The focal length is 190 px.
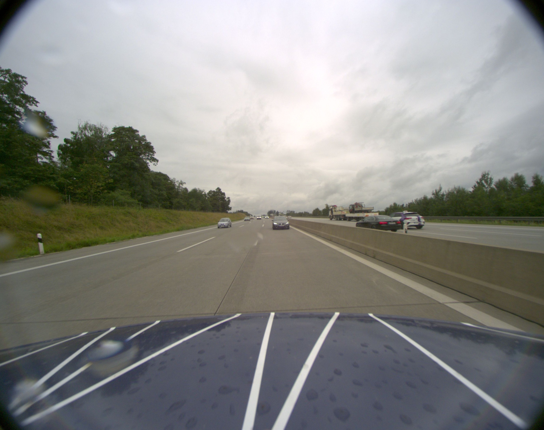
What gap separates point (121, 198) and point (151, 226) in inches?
380

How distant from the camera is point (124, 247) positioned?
12008mm

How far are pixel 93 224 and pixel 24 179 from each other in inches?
410

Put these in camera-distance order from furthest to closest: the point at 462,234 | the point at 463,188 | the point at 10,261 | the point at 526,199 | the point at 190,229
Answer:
the point at 463,188
the point at 526,199
the point at 190,229
the point at 462,234
the point at 10,261

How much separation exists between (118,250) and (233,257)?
312 inches

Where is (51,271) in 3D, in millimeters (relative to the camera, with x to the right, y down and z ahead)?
(-7746, 1894, 6686)

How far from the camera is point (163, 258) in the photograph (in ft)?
26.4

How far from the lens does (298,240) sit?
12087 millimetres

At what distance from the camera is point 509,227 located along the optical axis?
15.6m

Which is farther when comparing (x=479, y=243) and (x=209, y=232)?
(x=209, y=232)

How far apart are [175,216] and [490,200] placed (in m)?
73.4

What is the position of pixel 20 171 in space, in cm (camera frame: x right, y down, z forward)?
(-2676, -484, 2027)

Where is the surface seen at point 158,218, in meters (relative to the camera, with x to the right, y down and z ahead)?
(-18.13, 0.25, 30.20)

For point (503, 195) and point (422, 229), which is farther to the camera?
point (503, 195)

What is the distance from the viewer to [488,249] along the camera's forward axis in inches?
313

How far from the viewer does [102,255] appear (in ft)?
30.8

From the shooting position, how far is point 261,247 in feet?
32.4

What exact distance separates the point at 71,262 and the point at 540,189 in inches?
2860

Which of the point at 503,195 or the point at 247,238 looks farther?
the point at 503,195

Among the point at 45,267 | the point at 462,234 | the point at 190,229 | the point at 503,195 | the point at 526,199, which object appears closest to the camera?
the point at 45,267

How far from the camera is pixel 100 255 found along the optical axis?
934cm

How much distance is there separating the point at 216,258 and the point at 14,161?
29.5m

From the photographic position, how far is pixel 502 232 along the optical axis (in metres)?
12.7
